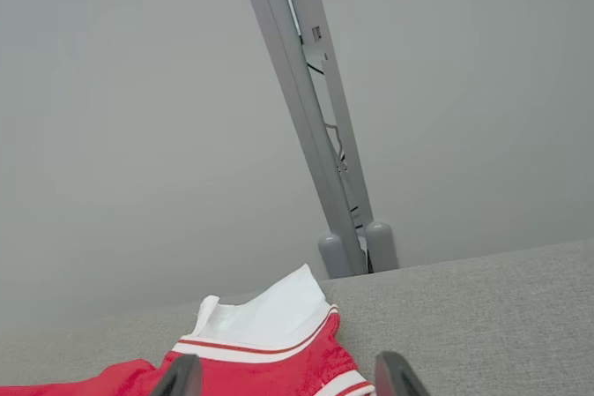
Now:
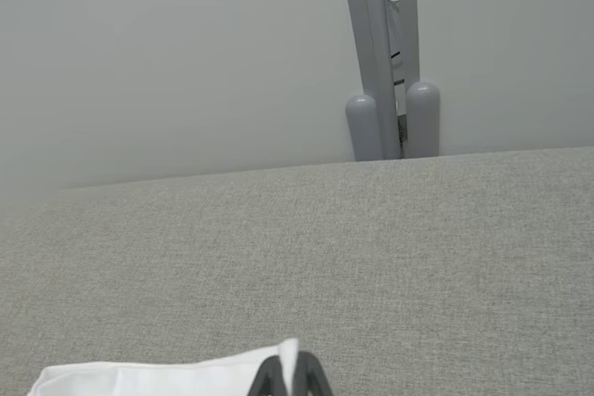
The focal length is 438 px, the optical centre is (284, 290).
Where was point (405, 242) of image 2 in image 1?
[355, 330]
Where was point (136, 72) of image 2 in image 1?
[150, 228]
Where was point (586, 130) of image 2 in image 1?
[521, 246]
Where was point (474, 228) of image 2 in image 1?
[406, 316]
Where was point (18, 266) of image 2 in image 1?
[47, 378]
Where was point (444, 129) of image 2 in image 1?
[405, 255]
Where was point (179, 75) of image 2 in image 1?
[185, 228]
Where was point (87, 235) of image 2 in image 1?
[107, 350]
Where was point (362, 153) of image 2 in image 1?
[339, 279]
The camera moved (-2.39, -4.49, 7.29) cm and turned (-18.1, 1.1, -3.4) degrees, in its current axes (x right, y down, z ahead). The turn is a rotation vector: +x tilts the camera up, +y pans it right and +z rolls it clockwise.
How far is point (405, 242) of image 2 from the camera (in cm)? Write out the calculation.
Same point in image 1: (355, 330)
Lens distortion: small
With the camera's turn undone = (355, 330) rotated by (18.1, -1.1, 3.4) degrees = (349, 194)
Shift in x = 349 - 405 = -56 px
Pixels from centre = 349 - 284 = 65 px
Depth = (focal length * move right - pixels from centre * move ahead) / shift = (438 * (-2.39) - 65 * 7.29) / (-56) = (-1046.82 - 473.85) / (-56) = -1520.67 / (-56) = 27.2 cm
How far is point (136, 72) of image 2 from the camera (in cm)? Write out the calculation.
Same point in image 1: (150, 228)
Lens distortion: small
With the camera's turn undone = (150, 228) rotated by (18.1, -1.1, 3.4) degrees = (135, 64)
Shift in y = 64 - 72 = -8 px, too small to triangulate
Estimated depth ≈ 57.2 cm
